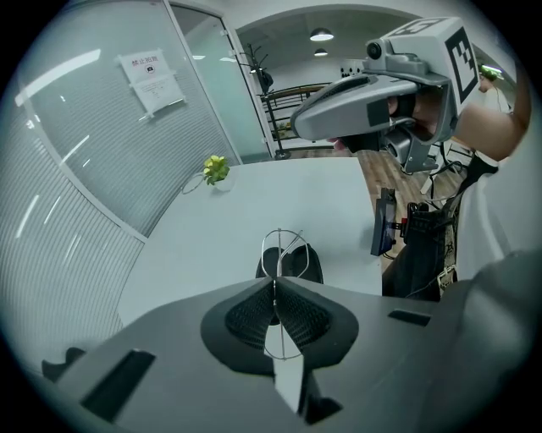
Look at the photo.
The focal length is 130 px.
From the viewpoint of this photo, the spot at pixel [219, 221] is 17.3 inches away.
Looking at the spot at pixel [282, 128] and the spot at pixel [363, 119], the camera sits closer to the spot at pixel [363, 119].
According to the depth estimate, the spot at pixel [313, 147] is 81.2 inches from the camera.
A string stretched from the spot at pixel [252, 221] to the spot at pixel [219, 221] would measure 5.2 inches.
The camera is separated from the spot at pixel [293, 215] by 14.7 inches.
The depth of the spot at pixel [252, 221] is 15.8 inches.
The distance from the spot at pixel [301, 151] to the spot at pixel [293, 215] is 84.9 inches.
